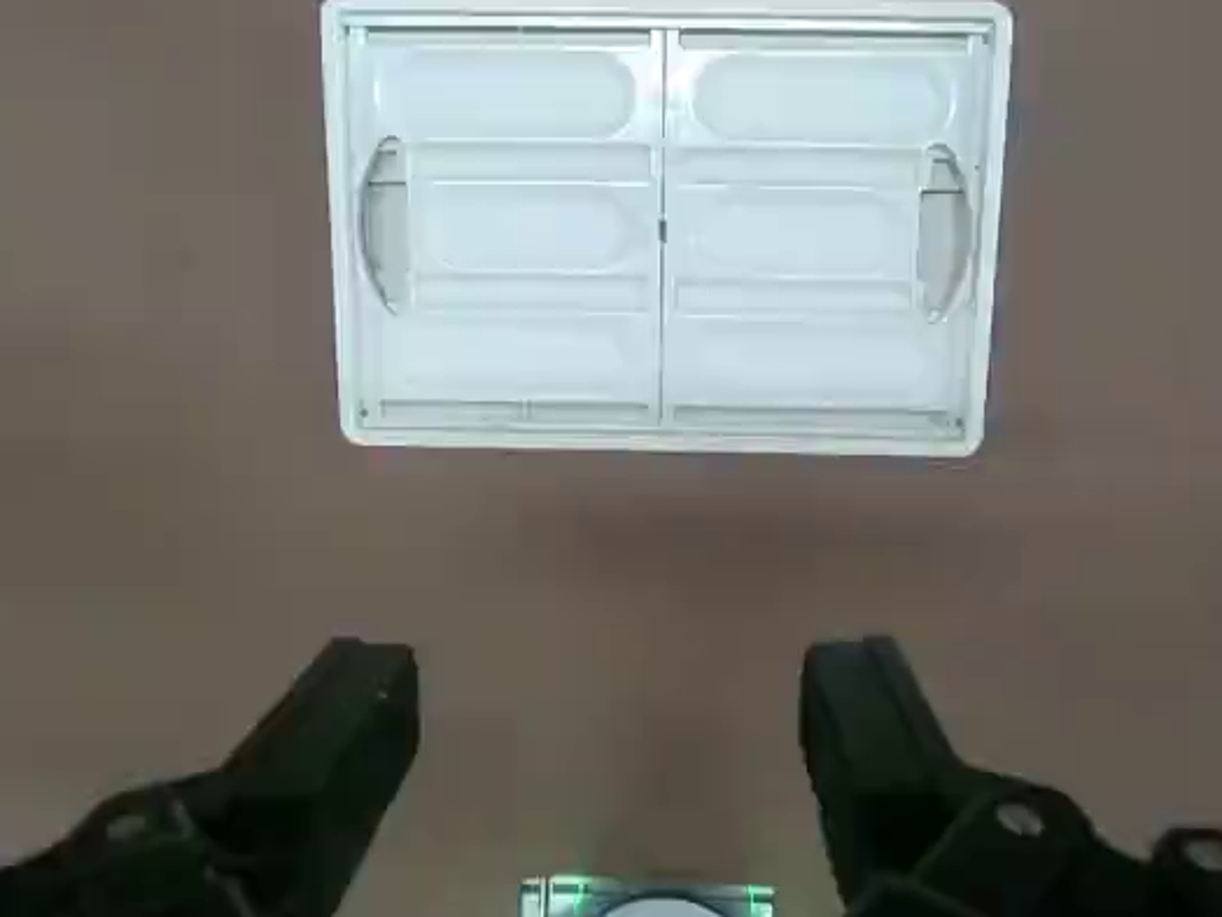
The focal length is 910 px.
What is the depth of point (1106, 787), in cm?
66.5
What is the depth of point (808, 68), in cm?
55.6
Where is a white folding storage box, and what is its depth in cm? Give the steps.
Pixel: (649, 222)
Edge pixels: (333, 217), (997, 228)
Size in the image = √((997 − 333)² + (228 − 217)²) = 664 px
Actual size ≈ 41.9 cm
Distance from the camera = focal length × actual size / size in the image = 910 × 41.9 / 664 = 57.4 cm
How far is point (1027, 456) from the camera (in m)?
0.62
